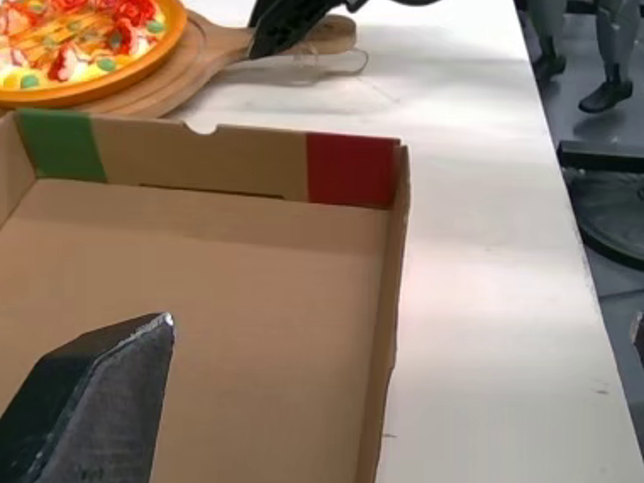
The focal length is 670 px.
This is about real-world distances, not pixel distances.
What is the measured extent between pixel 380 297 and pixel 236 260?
0.079 m

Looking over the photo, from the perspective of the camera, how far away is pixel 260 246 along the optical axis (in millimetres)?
354

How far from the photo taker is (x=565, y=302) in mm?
328

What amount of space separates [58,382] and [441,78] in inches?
17.79

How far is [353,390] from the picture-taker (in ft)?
0.939

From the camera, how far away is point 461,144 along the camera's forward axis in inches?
16.76

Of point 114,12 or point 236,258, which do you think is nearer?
point 236,258

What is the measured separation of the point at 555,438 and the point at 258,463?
0.123m

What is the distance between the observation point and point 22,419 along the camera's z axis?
0.066 metres

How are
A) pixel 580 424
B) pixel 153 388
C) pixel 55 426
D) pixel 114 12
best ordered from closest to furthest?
pixel 55 426
pixel 153 388
pixel 580 424
pixel 114 12

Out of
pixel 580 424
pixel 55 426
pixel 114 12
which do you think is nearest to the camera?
pixel 55 426

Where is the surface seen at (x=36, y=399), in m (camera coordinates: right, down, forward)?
(-0.030, 0.016, 0.069)

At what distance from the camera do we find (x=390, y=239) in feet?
1.133

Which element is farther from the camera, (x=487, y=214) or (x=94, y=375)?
(x=487, y=214)

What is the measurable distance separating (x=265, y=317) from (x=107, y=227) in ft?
0.362

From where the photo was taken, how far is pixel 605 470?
0.260 meters

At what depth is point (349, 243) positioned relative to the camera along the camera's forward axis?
1.170 ft

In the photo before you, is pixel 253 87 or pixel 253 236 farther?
pixel 253 87

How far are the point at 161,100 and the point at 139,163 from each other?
0.064 m

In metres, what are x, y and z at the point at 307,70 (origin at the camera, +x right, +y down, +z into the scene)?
(-0.010, -0.124, 0.492)

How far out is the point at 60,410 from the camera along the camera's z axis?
0.067 metres

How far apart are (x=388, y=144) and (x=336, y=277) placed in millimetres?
74

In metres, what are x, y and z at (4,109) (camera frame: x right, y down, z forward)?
(-0.195, -0.081, 0.419)
